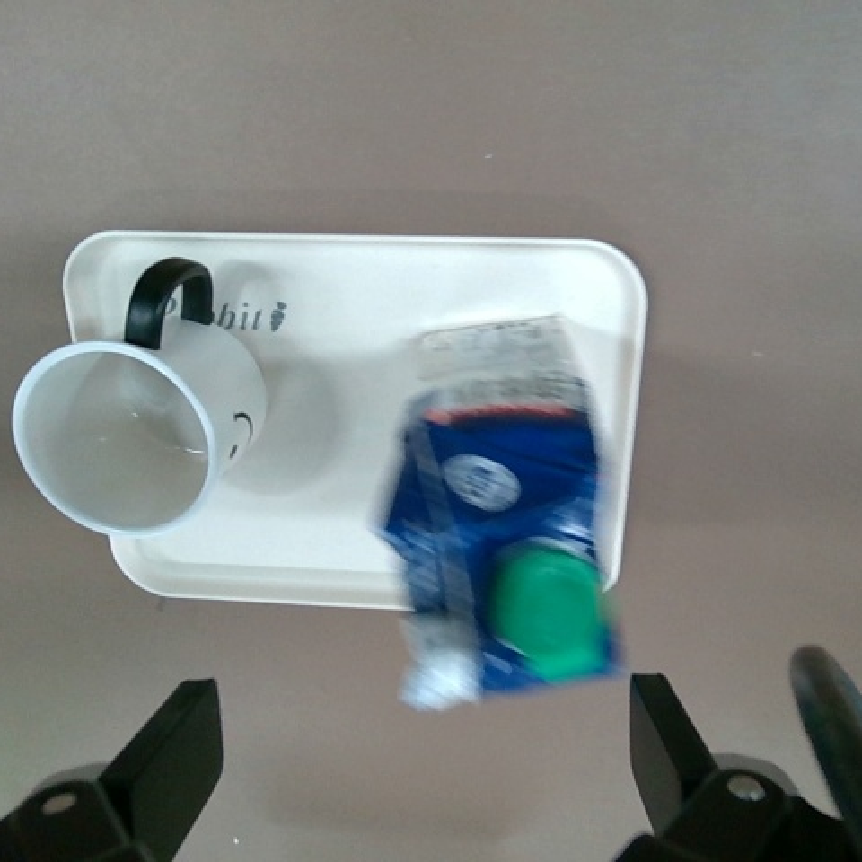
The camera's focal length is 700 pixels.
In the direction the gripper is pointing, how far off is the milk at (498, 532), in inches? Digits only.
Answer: 2.7
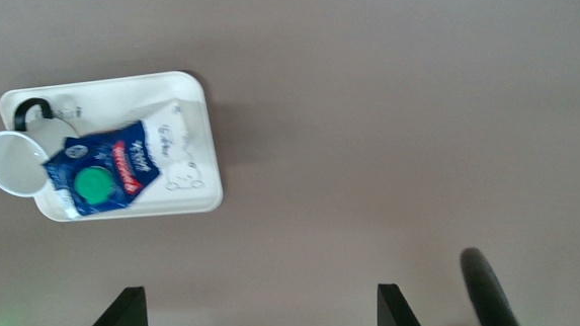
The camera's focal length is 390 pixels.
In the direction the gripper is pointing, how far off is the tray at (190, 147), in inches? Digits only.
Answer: 16.7
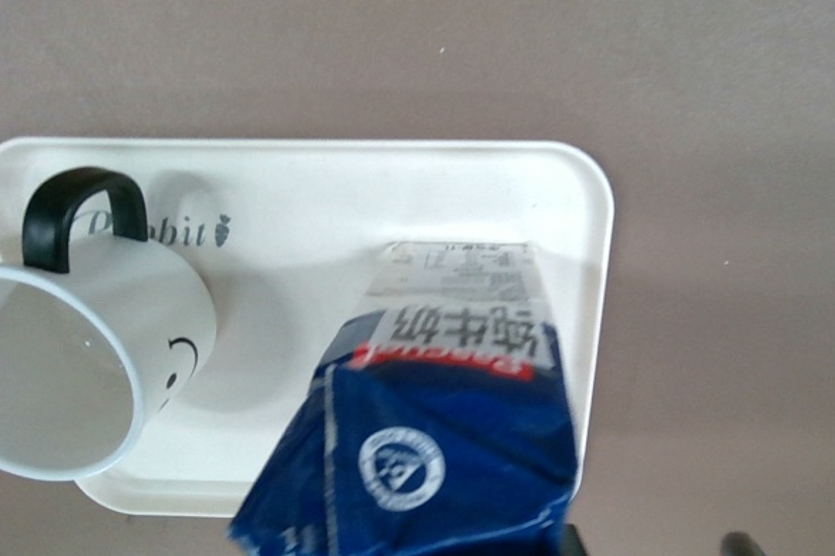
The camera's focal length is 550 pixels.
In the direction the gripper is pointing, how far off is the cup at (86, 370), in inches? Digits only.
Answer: 4.9
